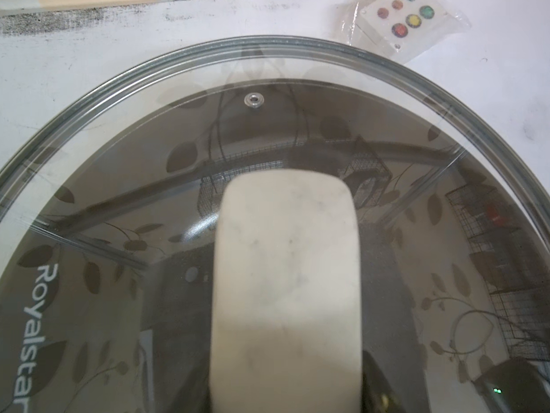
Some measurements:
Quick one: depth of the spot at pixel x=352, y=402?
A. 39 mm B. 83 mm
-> B.
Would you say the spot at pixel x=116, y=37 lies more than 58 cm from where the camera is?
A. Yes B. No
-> B.
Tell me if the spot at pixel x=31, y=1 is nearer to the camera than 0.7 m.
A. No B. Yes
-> B.
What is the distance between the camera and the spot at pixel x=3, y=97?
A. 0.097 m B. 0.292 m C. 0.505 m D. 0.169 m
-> B.
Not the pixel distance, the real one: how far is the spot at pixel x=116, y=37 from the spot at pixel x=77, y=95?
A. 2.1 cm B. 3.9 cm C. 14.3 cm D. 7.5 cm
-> D.
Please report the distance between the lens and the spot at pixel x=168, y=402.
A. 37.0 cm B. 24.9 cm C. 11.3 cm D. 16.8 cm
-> D.
